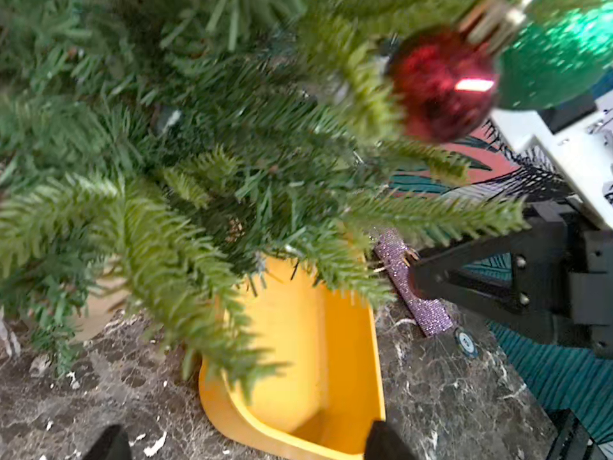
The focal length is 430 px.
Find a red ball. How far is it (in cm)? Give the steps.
Position in the image: (445, 77)
Edges: (427, 29), (462, 135)
Size in the image = √((462 - 427)² + (135 - 29)²) = 112 px
Physical size ≈ 2.6 cm
Distance from the camera = focal length × physical size / size in the image = 430 × 2.6 / 112 = 10.0 cm
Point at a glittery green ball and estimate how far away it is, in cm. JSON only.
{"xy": [560, 56], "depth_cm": 13.6}
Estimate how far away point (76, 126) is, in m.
0.163
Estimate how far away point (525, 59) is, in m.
0.137
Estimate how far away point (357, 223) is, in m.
0.191
